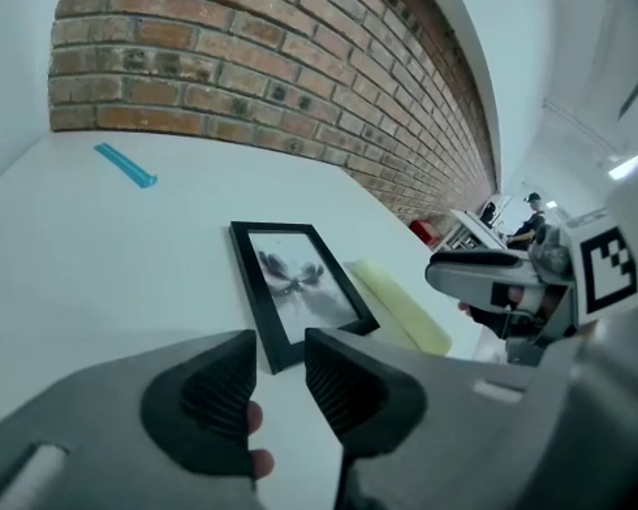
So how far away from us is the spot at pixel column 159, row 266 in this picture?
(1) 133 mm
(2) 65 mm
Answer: 1
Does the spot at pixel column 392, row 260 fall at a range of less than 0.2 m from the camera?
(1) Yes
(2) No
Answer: 2
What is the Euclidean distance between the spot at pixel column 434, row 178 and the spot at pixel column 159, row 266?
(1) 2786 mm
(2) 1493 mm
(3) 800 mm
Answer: 2
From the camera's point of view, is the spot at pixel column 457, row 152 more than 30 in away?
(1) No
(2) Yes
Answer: 2
